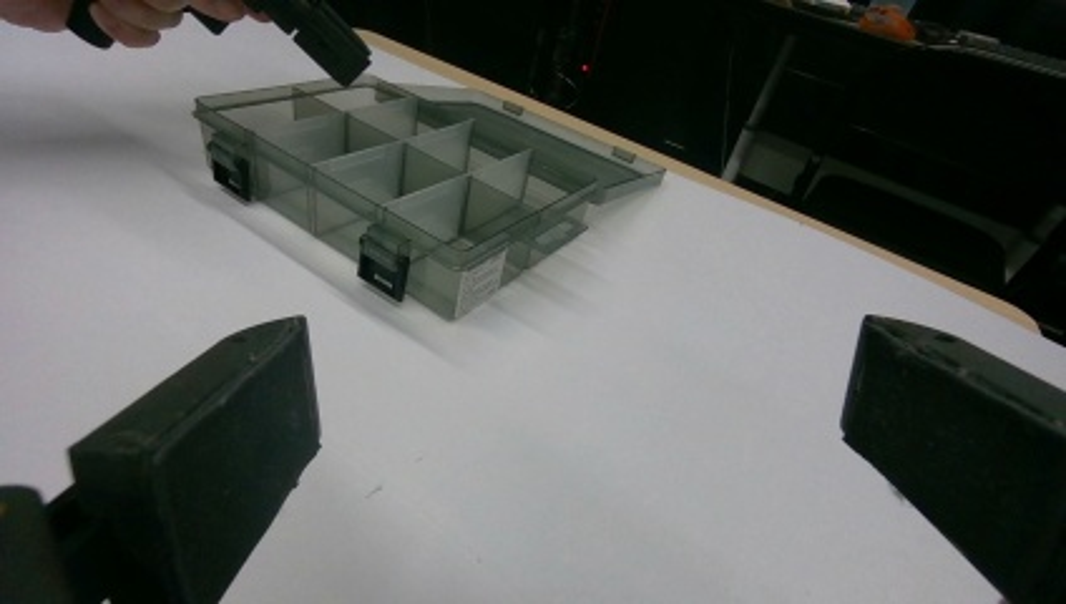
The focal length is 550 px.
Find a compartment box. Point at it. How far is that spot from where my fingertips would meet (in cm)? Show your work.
Where the fingertips would meet: at (575, 333), depth ≈ 11.2 cm
Compartment box: at (446, 184), depth ≈ 28.7 cm
Ahead = object depth - fingertip depth = 28.7 - 11.2 = 17.5 cm
Right of the fingertips ≈ -5.4 cm
Down from the fingertips ≈ -6.8 cm
Straight-line distance = √(ahead² + right² + down²) = √(17.5² + (-5.4)² + (-6.8)²) = 19.5 cm
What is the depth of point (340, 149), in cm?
33.9
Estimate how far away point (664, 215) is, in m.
0.423
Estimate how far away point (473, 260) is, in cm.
24.5
